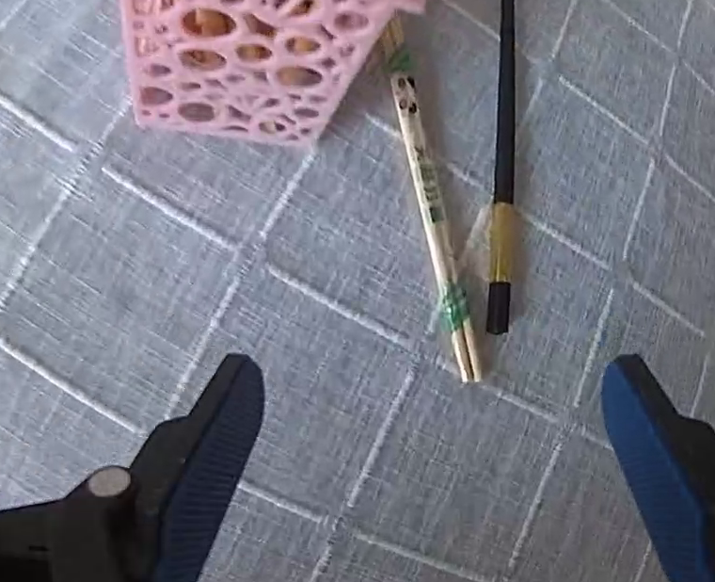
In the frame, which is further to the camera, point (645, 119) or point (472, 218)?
point (645, 119)

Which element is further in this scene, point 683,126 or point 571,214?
point 683,126

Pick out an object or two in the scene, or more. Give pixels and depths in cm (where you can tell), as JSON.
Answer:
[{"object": "gold band", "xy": [503, 245]}, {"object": "pink perforated basket", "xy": [260, 20], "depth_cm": 13.7}]

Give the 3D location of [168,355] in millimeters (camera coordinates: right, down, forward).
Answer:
(-64, 23, 189)

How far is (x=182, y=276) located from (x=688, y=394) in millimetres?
228

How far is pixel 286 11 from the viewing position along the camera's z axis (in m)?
0.127

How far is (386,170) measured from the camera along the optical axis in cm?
21.9

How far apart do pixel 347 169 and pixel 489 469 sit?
0.127m

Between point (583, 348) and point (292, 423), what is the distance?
4.84 inches

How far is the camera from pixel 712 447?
0.078 meters

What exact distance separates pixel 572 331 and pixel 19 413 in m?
0.215

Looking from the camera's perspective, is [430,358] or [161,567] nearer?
[161,567]

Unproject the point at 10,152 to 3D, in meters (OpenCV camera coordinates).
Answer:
(-0.129, -0.045, 0.180)

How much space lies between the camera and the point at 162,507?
75 mm

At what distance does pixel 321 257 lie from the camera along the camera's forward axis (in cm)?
20.8

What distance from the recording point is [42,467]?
6.73 inches

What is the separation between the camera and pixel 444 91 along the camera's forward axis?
0.230 metres

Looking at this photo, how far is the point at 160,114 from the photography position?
7.26 inches
